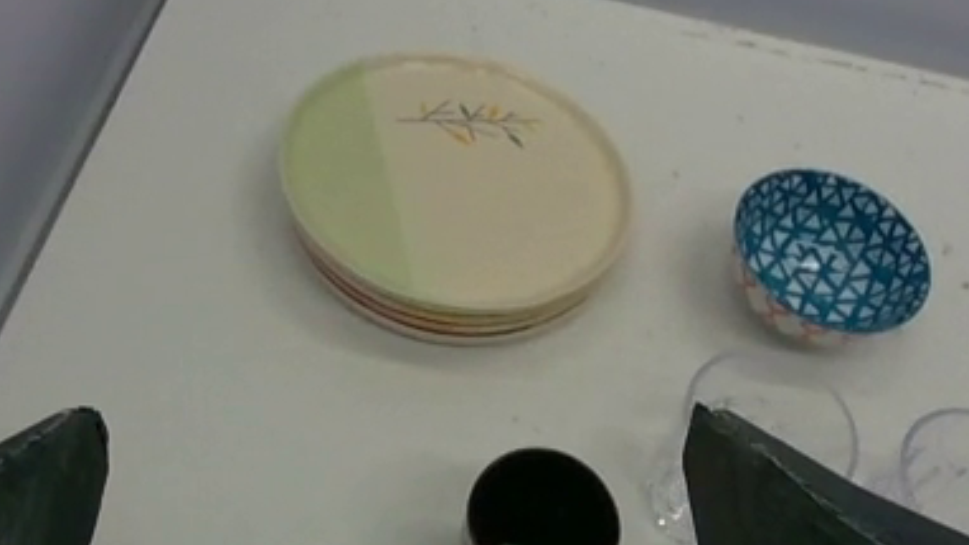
hey, quick one: which side does the blue-patterned bowl at (835, 272) need to scoot toward to be centred horizontally in the picture?
Answer: Left.
Is the blue-patterned bowl at (835, 272) narrow enough to be grasped by fingers that can open only to 7cm? Write 1 for yes and 0 for no.
Answer: 0
